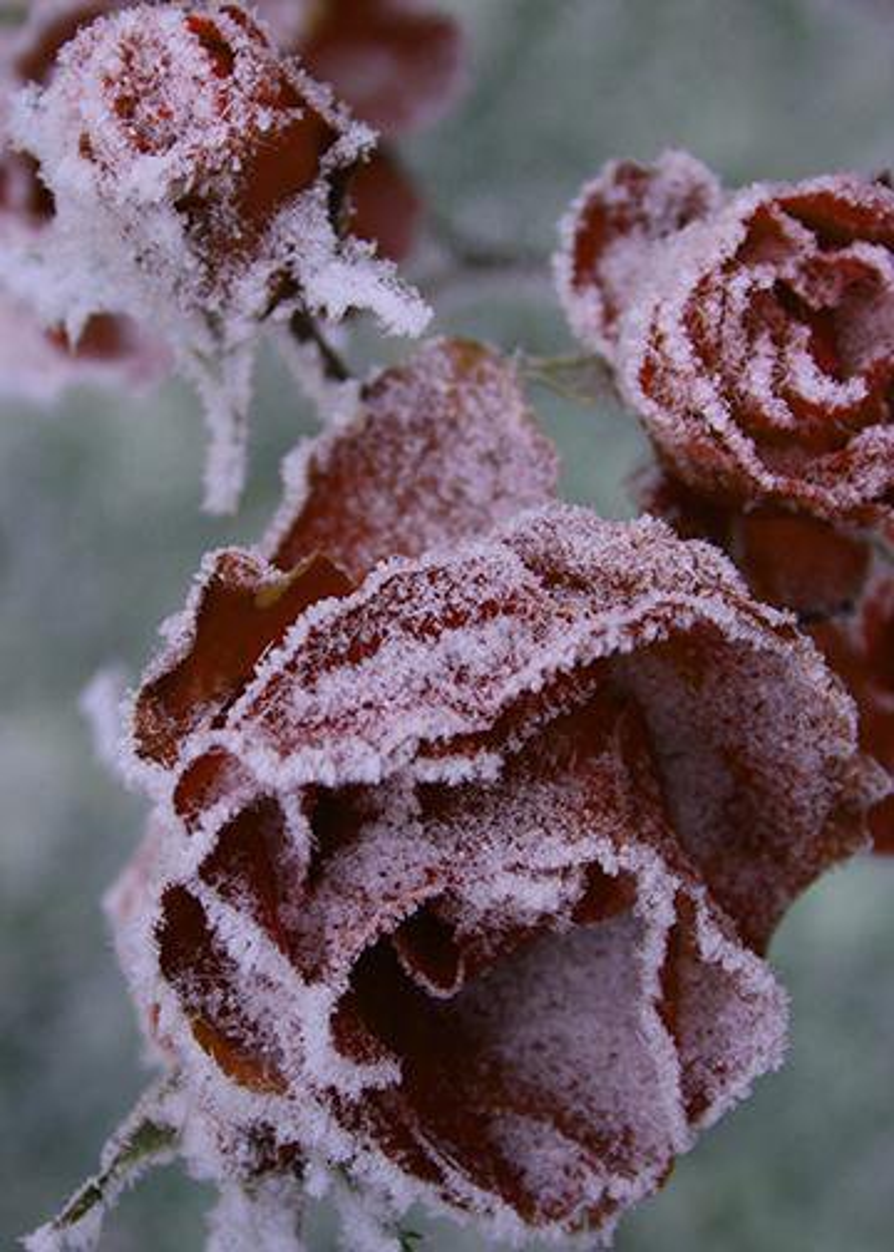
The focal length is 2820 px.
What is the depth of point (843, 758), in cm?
20.8
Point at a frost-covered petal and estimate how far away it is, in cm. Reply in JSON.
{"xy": [415, 463], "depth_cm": 22.8}
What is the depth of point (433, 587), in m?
0.195
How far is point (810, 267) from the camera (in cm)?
21.0
